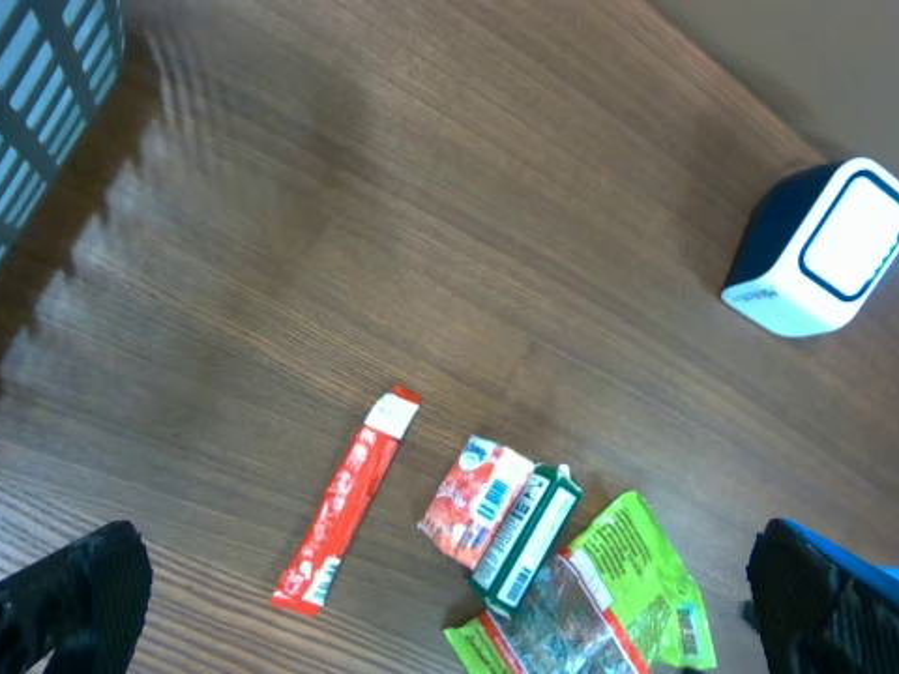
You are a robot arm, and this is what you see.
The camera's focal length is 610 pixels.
Input: Would a coin placed midway between the long red packet at (x=304, y=586) and the snack packet at (x=486, y=478) be on the left of the snack packet at (x=486, y=478) in the photo?
Output: Yes.
Input: Going sideways from the left border of the picture to the white barcode scanner, would the path cross the snack packet at (x=486, y=478)'s horizontal position?
Output: Yes.
Input: Which is nearer to bumping into the top border of the picture: the snack packet at (x=486, y=478) or the white barcode scanner?
Output: The white barcode scanner.
Input: If the photo is flipped horizontally, on which side of the white barcode scanner would the long red packet at (x=304, y=586) appear: right or left?
Output: Right.
Input: With y pointing up, when moving the mouse from the snack packet at (x=486, y=478) to the white barcode scanner, is the vertical offset positive or negative?
Output: Positive.
